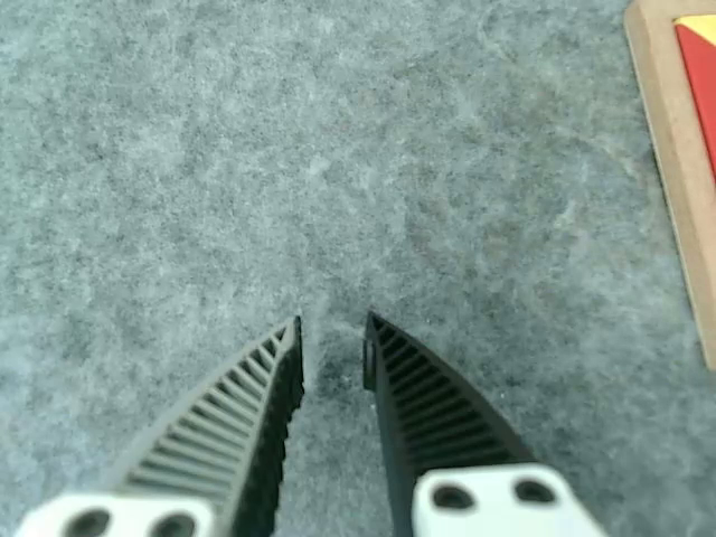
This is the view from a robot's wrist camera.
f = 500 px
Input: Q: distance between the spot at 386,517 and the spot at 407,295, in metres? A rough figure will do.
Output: ~0.06 m
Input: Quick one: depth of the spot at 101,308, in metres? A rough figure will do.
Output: ~0.14 m
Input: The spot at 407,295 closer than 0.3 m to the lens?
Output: Yes
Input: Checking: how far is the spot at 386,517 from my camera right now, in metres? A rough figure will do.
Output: ~0.13 m
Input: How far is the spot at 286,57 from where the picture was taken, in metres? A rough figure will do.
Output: ~0.16 m
